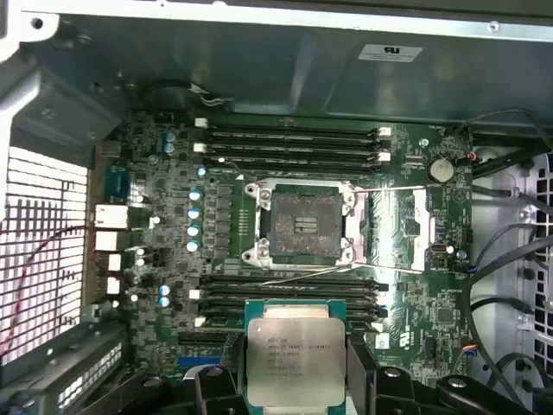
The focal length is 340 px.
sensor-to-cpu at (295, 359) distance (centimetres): 14.8
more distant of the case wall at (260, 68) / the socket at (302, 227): socket
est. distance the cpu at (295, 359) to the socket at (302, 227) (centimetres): 14.7
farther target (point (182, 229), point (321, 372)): point (182, 229)
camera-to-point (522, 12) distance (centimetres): 14.1
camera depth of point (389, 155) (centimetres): 27.3
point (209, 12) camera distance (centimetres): 13.8
